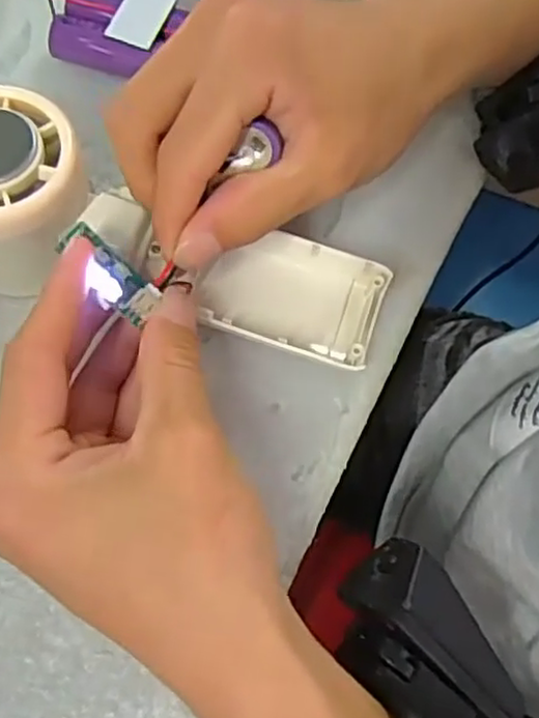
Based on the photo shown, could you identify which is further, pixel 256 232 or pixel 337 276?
pixel 337 276

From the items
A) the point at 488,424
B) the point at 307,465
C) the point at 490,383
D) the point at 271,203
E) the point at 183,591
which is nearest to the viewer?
the point at 183,591

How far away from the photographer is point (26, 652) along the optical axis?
0.707 feet

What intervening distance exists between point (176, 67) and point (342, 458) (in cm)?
13.9

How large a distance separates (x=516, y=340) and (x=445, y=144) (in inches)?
7.64

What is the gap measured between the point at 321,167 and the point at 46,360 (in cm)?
10.3

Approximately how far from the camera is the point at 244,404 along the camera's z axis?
249mm

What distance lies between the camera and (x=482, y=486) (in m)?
0.382

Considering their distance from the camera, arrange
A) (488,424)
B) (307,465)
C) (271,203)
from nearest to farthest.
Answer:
(271,203) → (307,465) → (488,424)

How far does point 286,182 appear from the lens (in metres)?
0.218

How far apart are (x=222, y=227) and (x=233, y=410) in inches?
2.61

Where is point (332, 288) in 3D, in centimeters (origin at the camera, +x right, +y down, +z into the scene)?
(2.3, -2.6, 25.9)

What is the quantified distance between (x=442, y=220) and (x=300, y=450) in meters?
0.115

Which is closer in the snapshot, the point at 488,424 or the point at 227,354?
the point at 227,354

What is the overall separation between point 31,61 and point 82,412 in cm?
17.9

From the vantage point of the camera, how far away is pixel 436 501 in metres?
0.411

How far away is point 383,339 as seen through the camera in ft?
0.859

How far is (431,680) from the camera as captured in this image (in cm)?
21.6

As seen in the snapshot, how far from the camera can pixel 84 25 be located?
29.3 centimetres

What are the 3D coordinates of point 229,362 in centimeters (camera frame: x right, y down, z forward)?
(-1.5, 0.1, 25.1)

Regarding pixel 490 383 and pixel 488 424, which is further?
pixel 490 383

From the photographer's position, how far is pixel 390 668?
216mm

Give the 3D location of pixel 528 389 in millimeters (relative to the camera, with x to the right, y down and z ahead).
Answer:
(140, 17, 390)
